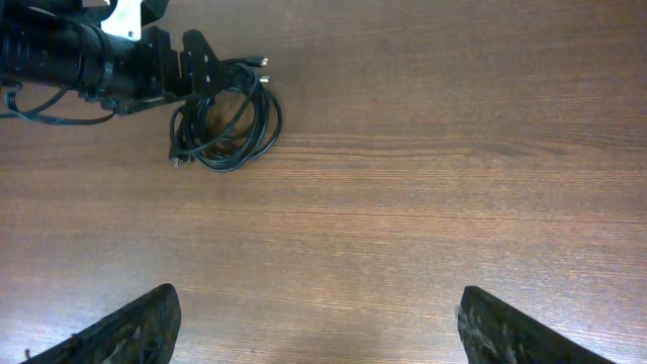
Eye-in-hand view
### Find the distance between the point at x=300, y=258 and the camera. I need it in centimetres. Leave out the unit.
39.3

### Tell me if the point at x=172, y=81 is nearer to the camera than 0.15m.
no

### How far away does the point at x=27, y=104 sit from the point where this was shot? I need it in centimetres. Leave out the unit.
55.2

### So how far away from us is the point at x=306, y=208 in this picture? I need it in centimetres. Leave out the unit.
40.7

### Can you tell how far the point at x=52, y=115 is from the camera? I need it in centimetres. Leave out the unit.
53.4

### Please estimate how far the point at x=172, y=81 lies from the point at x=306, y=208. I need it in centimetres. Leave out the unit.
20.3

